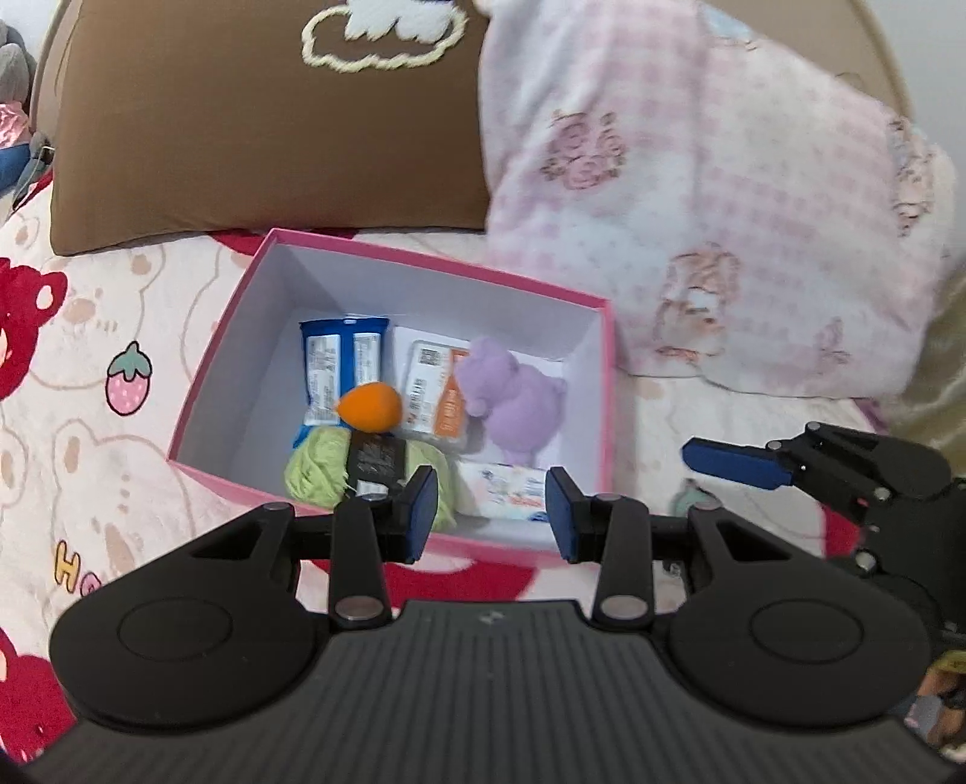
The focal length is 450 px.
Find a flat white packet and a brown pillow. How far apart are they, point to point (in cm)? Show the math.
Flat white packet: at (508, 492), depth ≈ 35.0 cm
Brown pillow: at (242, 133), depth ≈ 35.0 cm
Gap across the image ≈ 41.8 cm
Depth gap = 35.0 − 35.0 = 0.0 cm
Distance = √(gap across the image² + depth gap²) = √(41.8² + 0.0²) = 41.8 cm
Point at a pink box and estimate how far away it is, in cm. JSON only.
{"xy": [218, 338], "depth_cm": 27.9}
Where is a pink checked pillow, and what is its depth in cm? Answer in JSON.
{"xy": [713, 199], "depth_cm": 36.2}
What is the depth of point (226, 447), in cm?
31.7
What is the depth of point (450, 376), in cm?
37.9
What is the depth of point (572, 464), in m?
0.352
